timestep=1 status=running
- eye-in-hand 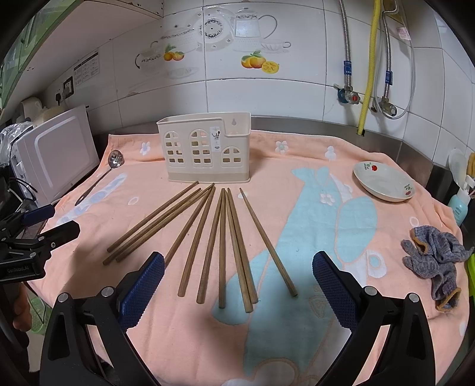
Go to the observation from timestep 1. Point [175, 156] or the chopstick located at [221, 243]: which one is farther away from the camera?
point [175, 156]
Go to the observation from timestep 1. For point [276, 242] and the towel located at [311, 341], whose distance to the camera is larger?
point [276, 242]
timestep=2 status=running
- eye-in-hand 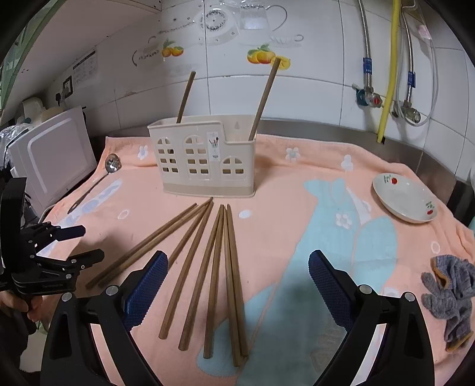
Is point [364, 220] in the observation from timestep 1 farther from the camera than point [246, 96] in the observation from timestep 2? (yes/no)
no
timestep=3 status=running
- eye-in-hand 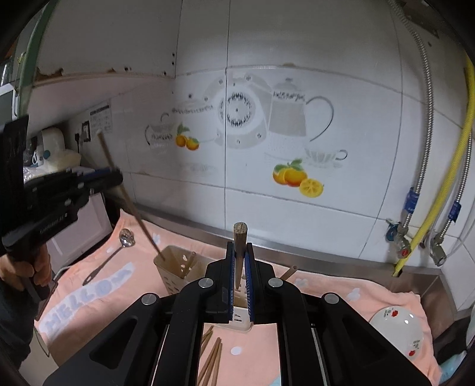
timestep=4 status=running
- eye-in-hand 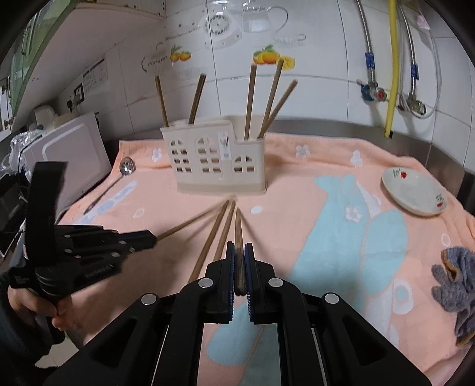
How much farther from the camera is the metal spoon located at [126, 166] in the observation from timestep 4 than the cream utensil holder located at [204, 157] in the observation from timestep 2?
22 cm
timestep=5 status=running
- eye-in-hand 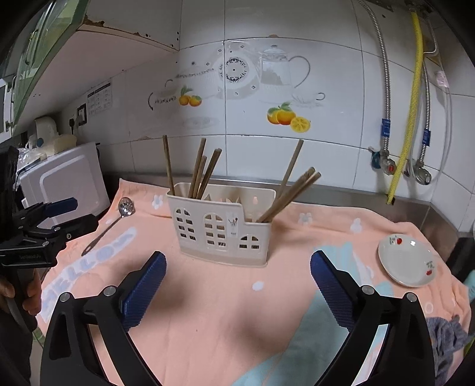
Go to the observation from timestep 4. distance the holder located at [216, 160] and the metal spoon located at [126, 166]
38 cm
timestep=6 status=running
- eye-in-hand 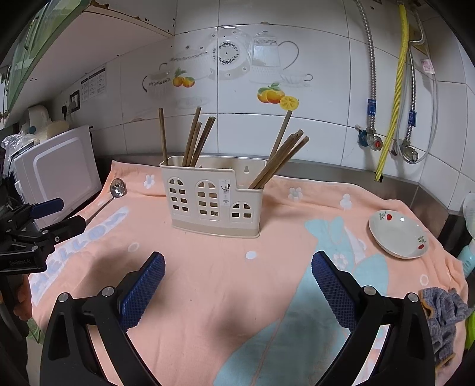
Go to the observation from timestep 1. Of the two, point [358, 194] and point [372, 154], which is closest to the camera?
point [358, 194]
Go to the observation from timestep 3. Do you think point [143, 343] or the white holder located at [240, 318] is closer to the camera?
point [143, 343]
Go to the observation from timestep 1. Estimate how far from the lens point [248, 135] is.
34 cm
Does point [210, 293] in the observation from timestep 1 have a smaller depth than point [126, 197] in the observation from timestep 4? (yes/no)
yes
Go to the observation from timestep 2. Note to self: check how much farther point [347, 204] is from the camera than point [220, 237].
5 cm
